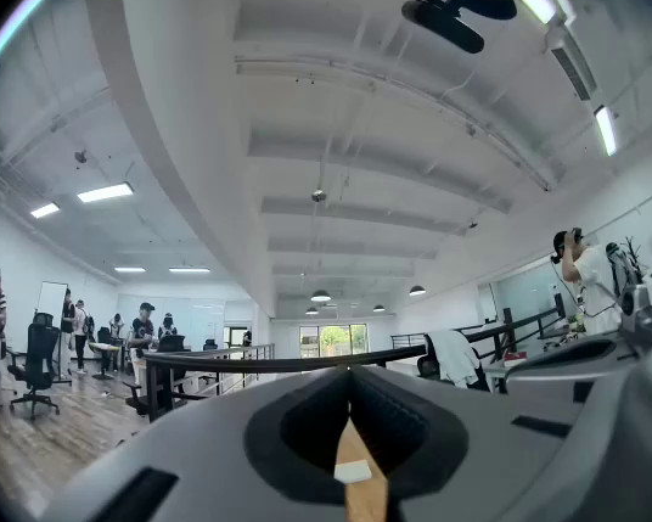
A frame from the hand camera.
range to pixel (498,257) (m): 3.7
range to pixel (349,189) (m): 3.4
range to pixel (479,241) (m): 4.2
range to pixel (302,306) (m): 6.3
